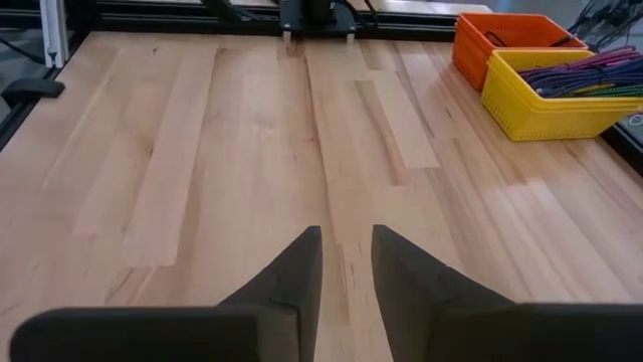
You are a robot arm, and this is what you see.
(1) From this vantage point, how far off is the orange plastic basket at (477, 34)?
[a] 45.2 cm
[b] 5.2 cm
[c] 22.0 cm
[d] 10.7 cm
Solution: [a]
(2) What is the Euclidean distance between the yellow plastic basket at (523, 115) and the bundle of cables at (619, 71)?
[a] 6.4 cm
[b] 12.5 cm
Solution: [b]
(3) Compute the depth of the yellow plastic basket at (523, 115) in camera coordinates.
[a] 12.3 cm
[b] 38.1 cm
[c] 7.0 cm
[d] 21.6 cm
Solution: [b]
